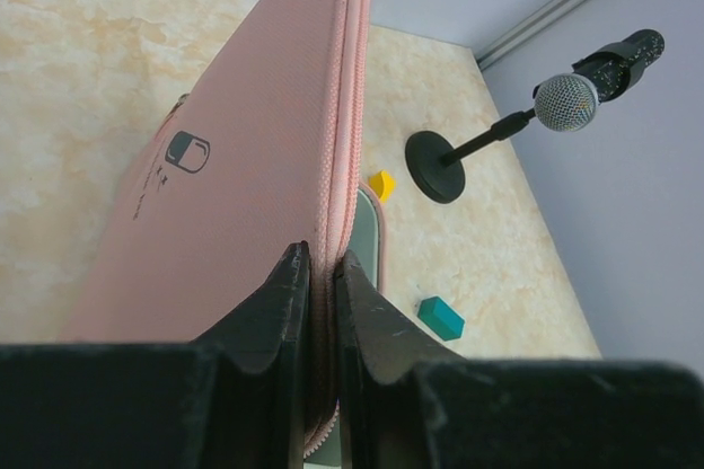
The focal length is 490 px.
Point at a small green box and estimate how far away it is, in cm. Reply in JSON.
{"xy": [437, 313], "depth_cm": 55.8}
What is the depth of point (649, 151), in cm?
76.5
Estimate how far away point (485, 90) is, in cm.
90.3
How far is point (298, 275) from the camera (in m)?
0.12
